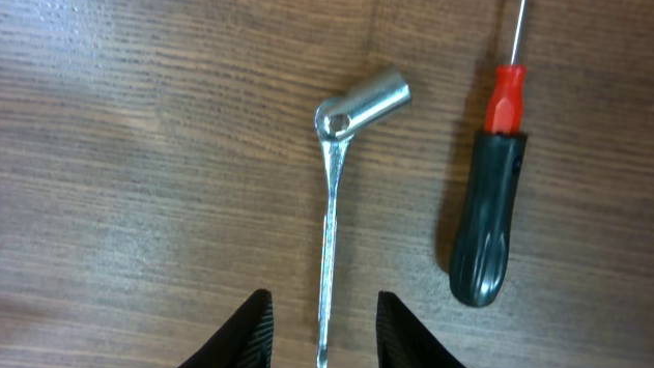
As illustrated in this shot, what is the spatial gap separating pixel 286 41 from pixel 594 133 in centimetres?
13.1

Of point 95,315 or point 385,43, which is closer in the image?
point 385,43

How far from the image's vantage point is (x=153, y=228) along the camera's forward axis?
0.150 meters

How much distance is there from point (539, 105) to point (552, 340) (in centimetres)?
12.5

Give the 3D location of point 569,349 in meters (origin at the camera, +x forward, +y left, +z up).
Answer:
(0.177, -0.129, -0.088)

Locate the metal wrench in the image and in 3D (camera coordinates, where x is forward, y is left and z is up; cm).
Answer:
(332, 185), at (14.1, -0.2, 0.0)

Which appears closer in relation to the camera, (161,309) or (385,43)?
(385,43)

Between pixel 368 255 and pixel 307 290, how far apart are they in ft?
0.114

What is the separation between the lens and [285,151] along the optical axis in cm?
13.9

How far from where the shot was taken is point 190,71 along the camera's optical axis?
12.8 cm

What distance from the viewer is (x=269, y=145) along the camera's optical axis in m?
0.138

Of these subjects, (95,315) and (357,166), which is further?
(95,315)

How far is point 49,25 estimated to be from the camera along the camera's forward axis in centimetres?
12.1

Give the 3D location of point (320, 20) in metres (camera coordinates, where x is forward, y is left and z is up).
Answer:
(0.123, 0.002, 0.060)

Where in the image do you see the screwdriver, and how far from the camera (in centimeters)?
(489,226), 13.0 centimeters

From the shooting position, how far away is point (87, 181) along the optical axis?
14.2 cm

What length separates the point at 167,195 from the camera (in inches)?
5.69

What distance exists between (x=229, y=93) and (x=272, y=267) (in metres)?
0.080

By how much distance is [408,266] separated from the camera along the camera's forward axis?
0.158 metres
